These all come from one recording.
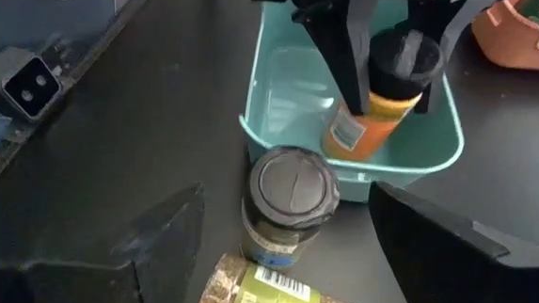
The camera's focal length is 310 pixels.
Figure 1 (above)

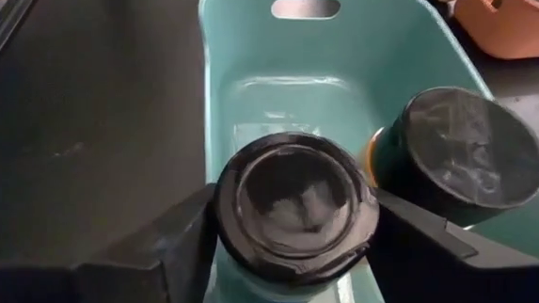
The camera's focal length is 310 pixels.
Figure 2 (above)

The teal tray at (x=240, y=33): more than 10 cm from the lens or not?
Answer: yes
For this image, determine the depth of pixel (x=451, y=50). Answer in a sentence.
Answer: The estimated depth of pixel (x=451, y=50) from the camera is 17.6 cm.
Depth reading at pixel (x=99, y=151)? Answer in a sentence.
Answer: The distance from the camera to pixel (x=99, y=151) comes out to 20.3 cm.
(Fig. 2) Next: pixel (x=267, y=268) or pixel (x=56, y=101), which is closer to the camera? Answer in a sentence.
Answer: Looking at pixel (x=267, y=268) and pixel (x=56, y=101), what sits nearer the lens is pixel (x=267, y=268).
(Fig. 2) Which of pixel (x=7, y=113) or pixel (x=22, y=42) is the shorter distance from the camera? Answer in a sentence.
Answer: In the depth comparison of pixel (x=7, y=113) and pixel (x=22, y=42), the closer one is pixel (x=7, y=113).
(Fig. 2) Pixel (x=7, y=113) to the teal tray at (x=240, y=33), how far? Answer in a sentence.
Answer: The real-world distance between pixel (x=7, y=113) and the teal tray at (x=240, y=33) is approximately 17.6 cm.
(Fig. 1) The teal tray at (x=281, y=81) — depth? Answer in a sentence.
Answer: From where the picture was taken, the teal tray at (x=281, y=81) is about 31.9 cm away.
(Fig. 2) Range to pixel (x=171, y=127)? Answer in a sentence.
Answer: As far as I can tell, pixel (x=171, y=127) is 21.9 cm from the camera.
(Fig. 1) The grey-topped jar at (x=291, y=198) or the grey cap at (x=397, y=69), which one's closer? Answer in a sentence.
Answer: The nearer to the camera, of the grey cap at (x=397, y=69) and the grey-topped jar at (x=291, y=198), is the grey-topped jar.
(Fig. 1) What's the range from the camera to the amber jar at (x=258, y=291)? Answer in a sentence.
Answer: Measured from the camera, the amber jar at (x=258, y=291) is 17.3 cm away.
